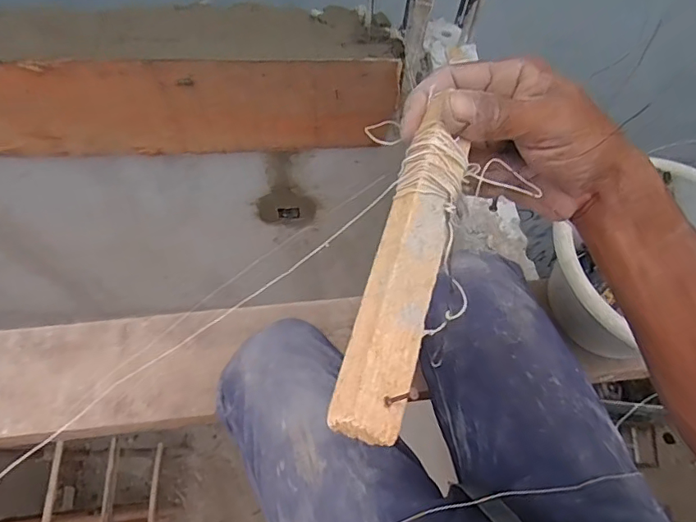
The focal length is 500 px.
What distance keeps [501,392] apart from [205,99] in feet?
2.92

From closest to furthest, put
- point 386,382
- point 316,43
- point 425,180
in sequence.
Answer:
point 386,382
point 425,180
point 316,43

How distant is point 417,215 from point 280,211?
136.4 cm

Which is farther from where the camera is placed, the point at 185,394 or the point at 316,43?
the point at 316,43

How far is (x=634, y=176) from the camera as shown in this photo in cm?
30.9

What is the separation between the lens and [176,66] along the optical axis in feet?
3.30

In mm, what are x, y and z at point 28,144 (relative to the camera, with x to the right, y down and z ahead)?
(-729, -265, 1144)

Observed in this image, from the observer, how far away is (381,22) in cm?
102.8

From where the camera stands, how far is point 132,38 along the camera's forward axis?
1018mm

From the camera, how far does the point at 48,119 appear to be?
1.08 metres

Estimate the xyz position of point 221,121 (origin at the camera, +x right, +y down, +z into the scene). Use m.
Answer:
(-0.293, -0.324, 1.161)

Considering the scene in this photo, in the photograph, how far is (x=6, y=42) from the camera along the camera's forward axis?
1022 mm

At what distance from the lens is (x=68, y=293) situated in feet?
7.20

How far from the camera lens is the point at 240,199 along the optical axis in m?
1.54

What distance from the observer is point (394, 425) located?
0.22m

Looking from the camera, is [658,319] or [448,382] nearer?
[658,319]

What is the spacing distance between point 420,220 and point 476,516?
333 millimetres

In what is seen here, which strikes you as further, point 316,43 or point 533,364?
point 316,43

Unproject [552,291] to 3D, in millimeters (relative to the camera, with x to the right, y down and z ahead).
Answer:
(282, 42, 691)

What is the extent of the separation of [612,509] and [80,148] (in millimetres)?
1204

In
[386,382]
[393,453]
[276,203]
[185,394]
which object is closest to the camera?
[386,382]

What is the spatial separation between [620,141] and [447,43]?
33.89 inches

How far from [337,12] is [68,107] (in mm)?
609
